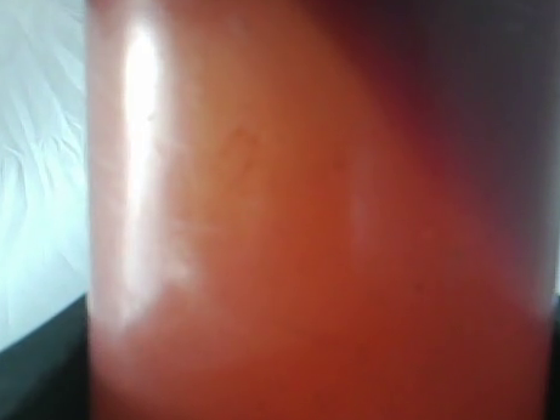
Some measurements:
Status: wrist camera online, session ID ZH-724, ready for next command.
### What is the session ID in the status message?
The session ID is ZH-724.

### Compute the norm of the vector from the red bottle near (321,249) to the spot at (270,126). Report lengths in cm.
1.6

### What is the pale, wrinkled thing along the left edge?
It looks like a creased sheet of white material, perhaps plastic or cloth, but I can't be sure which.

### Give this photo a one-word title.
Closeup

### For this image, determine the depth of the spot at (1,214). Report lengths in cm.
31.0

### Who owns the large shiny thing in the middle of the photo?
The photo doesn't show who owns it, so I can't tell.

